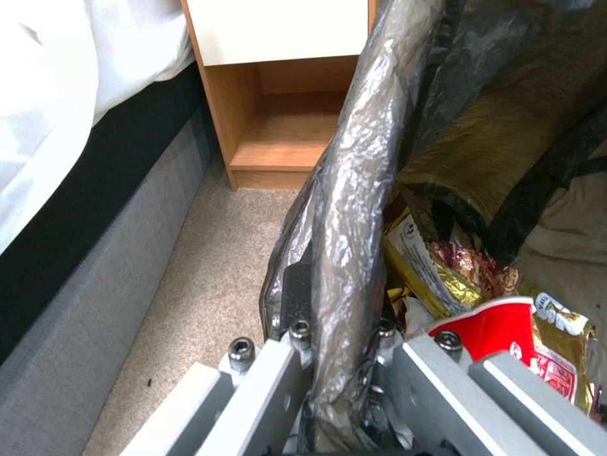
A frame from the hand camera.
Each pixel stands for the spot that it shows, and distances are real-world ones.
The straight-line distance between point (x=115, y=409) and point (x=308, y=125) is 74.4 centimeters.
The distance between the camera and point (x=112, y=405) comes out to 64.3 centimeters.
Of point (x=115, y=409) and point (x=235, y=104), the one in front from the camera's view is point (x=115, y=409).
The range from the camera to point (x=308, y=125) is 97.9 centimeters.
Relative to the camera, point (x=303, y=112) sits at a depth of 102.0 centimeters.
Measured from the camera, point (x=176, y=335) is 71.8 centimeters away.
